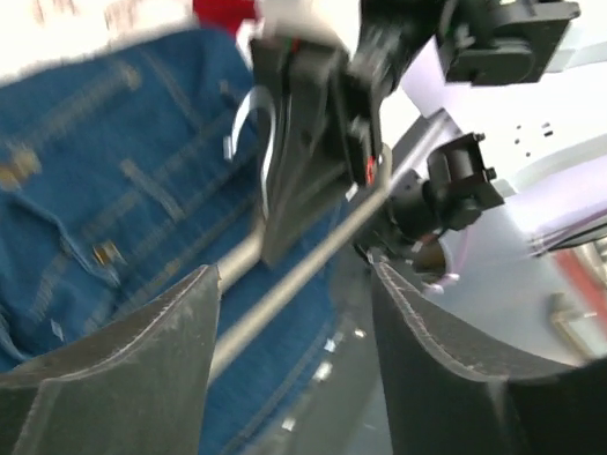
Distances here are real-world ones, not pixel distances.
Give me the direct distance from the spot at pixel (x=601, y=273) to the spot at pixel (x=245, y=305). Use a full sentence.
The spot at pixel (x=245, y=305) lies at a distance from the spot at pixel (x=601, y=273) of about 33.5 in.
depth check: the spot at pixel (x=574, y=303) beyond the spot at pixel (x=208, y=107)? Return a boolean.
true
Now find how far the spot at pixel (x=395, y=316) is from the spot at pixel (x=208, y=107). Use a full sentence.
From the spot at pixel (x=208, y=107) to the spot at pixel (x=395, y=316) it is 12.8 in.
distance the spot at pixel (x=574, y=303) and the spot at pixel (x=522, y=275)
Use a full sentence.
The 3D distance between the spot at pixel (x=574, y=303) and the spot at pixel (x=522, y=275) comes to 6.2 in.
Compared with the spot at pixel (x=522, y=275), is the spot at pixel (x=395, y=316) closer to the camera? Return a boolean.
true
